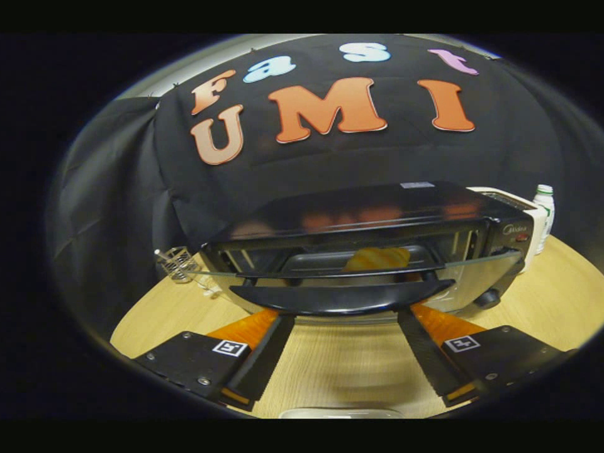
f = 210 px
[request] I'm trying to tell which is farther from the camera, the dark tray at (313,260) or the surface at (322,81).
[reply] the surface at (322,81)
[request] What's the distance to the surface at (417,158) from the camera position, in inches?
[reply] 21.9 inches
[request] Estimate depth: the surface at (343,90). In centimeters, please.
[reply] 51.1 centimeters
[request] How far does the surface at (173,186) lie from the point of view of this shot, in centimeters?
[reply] 85.1 centimeters
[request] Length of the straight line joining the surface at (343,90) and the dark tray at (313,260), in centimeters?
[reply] 59.6 centimeters
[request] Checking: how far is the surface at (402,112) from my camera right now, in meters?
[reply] 0.498 meters
